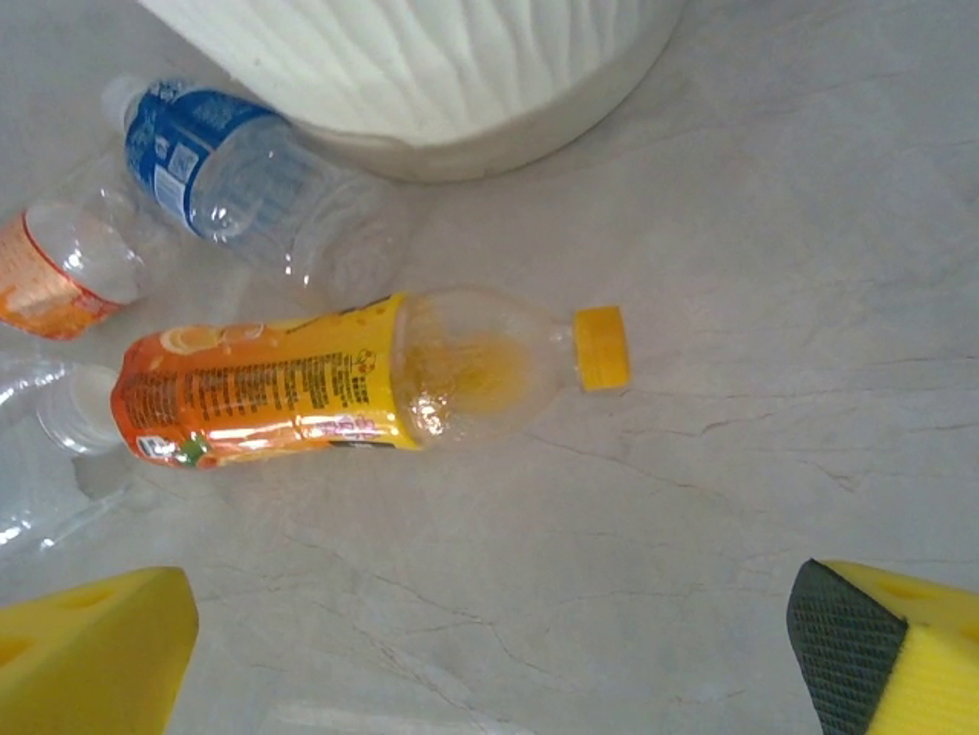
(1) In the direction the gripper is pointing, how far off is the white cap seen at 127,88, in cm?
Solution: Roughly 24 cm
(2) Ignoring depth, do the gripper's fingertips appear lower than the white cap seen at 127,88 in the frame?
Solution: Yes
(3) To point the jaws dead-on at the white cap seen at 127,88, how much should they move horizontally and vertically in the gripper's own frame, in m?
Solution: Left 0.17 m and up 0.07 m
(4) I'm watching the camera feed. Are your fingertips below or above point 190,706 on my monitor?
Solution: Above
